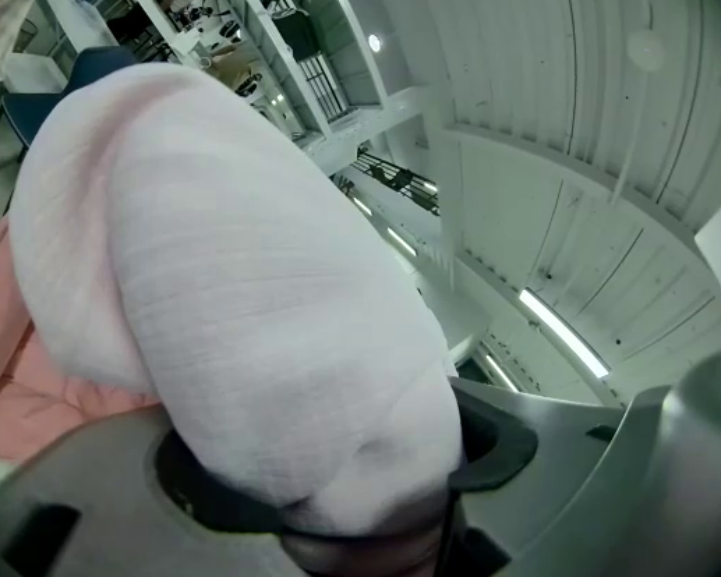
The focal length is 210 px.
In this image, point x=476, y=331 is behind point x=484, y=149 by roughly 2.07 metres.
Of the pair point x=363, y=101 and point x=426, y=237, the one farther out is point x=426, y=237.
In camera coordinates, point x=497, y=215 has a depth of 2.12 metres.
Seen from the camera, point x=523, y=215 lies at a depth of 1.77 metres.
